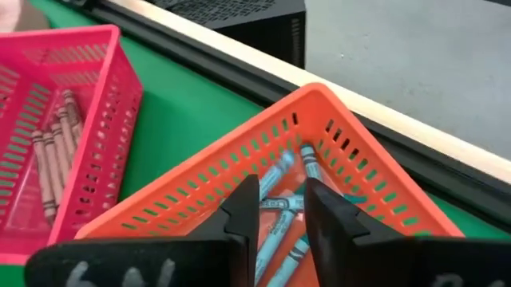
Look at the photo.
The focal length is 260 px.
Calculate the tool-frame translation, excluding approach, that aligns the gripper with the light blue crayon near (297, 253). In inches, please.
right by 0.5in and down by 2.4in
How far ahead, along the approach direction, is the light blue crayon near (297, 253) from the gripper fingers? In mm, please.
approximately 27mm
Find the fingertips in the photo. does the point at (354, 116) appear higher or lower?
higher
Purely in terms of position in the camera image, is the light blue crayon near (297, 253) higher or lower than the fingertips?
lower
